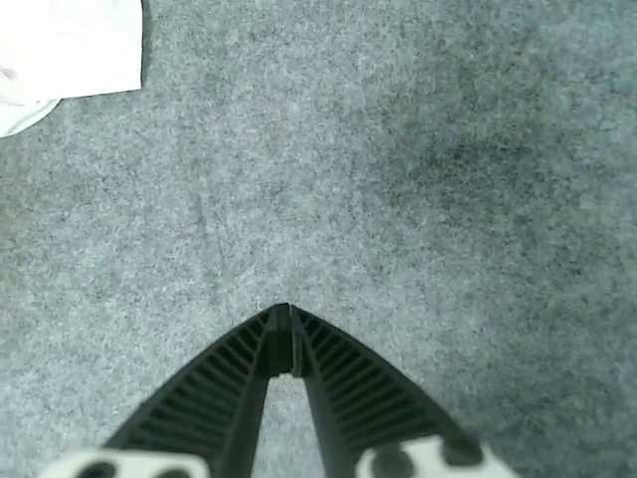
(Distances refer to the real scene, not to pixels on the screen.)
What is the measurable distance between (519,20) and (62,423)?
320mm

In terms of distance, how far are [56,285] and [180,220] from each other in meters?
0.081

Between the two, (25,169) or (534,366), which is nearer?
(534,366)

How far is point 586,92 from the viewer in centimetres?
21.1

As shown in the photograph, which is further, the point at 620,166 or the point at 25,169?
the point at 25,169

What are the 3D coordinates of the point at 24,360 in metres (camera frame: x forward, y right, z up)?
(0.255, -0.166, -0.069)

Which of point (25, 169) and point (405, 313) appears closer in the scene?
point (405, 313)

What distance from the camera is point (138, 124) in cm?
23.8

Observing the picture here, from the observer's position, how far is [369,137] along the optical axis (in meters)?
0.224

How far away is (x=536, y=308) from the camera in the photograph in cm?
21.8

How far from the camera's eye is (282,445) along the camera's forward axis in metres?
0.235

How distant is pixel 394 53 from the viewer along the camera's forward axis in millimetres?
221

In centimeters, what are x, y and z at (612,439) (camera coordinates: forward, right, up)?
(21.5, 14.2, -9.6)

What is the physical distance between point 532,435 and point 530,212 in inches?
4.27

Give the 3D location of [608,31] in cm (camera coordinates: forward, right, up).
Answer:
(20.7, 13.5, 9.6)

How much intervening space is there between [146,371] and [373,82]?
19.4 centimetres

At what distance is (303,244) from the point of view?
231 millimetres

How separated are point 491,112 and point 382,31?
0.066 metres

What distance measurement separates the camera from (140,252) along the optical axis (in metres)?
0.243

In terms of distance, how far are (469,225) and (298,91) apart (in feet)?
0.356

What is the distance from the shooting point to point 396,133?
223 mm
